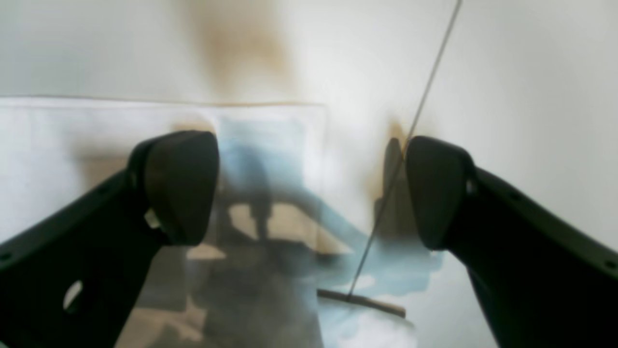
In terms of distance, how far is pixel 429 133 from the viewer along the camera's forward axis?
0.432ft

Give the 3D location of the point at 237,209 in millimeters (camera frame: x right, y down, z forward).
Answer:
(-36, 17, 132)

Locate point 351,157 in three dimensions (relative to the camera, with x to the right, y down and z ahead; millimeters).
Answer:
(21, -8, 131)

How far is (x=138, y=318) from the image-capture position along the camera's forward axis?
144 mm

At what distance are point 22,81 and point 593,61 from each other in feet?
0.879

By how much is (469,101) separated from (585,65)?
0.207 feet

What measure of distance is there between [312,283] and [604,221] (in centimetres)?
17.2

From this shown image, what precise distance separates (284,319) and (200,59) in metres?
0.139

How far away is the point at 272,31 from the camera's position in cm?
11.5

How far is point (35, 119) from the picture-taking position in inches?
4.56

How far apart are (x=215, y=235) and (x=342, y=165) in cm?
7.3

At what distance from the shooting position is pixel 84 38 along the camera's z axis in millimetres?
110

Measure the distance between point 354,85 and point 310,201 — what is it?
0.195 ft

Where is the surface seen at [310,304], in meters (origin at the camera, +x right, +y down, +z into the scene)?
(0.000, 0.072, 0.146)

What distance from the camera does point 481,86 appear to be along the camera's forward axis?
0.422ft

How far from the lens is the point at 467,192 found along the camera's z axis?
0.064 metres

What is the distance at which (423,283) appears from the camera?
15.0cm

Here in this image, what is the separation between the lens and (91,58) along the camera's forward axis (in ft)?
0.367
